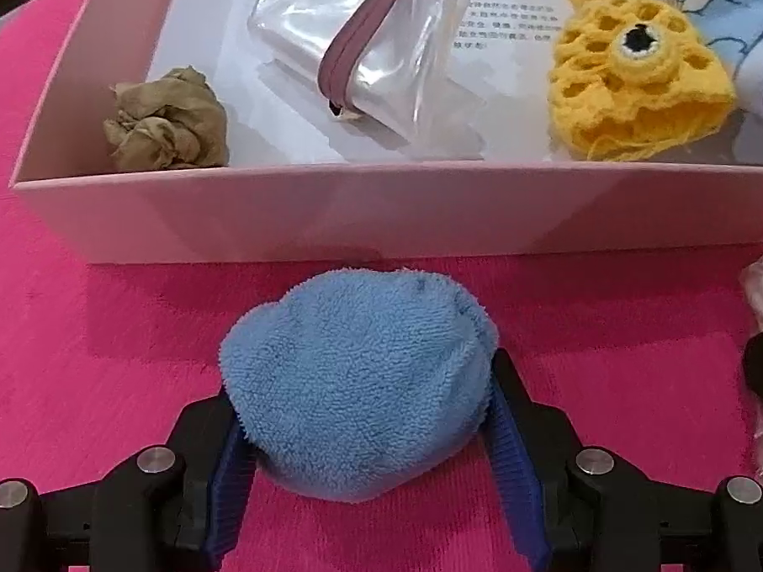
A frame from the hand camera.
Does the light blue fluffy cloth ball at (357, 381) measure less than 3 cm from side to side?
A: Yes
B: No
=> B
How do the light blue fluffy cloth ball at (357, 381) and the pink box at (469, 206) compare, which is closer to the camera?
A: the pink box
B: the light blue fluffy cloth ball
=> B
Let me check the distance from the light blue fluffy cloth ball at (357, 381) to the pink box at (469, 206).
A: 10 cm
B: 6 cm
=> B
